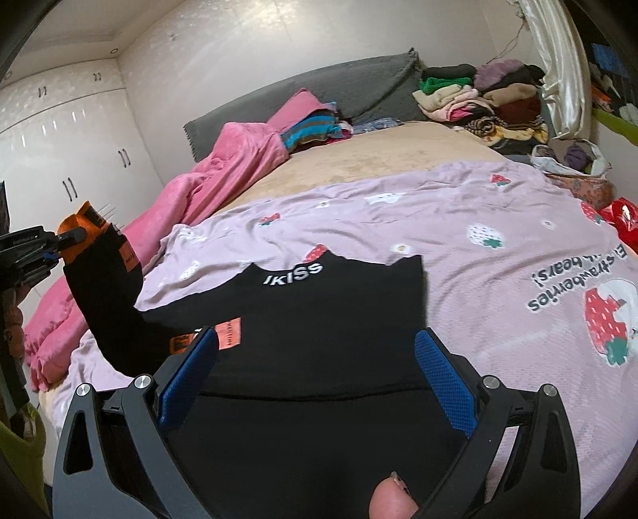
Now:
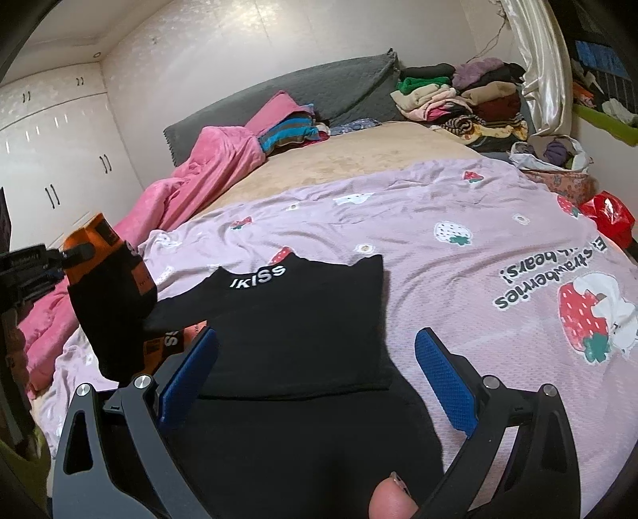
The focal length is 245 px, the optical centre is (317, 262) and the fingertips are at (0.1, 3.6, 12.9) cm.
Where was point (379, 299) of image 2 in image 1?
[420, 300]
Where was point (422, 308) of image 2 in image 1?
[460, 308]
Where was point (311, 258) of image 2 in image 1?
[348, 256]
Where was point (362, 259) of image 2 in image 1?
[401, 259]
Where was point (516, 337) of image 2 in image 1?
[547, 339]
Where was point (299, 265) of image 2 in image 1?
[336, 263]
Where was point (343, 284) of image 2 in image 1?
[381, 283]
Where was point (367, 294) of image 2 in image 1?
[406, 294]
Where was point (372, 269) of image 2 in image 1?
[412, 269]
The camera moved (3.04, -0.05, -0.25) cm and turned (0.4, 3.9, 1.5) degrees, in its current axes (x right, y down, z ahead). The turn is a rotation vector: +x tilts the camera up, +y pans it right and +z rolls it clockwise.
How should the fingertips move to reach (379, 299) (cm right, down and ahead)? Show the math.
In image 1: (420, 300)
Lens distortion: too large to triangulate
Depth: about 26.0 cm
Right of the camera: about 6.8 cm
Down from the camera: about 4.1 cm
From the fingertips = (right, down, depth) - fingertips = (6.8, 4.1, 26.0) - (0.1, 3.6, 12.9) = (6.7, 0.5, 13.1) cm
Between the fingers? no
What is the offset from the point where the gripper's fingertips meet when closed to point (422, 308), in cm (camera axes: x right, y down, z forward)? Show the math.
In image 1: (460, 308)
Lens distortion: too large to triangulate
Depth: about 25.6 cm
Right of the camera: about 11.9 cm
Down from the camera: about 5.2 cm
From the fingertips = (right, down, depth) - fingertips = (11.9, 5.2, 25.6) - (0.1, 3.6, 12.9) = (11.8, 1.6, 12.7) cm
Between the fingers? no
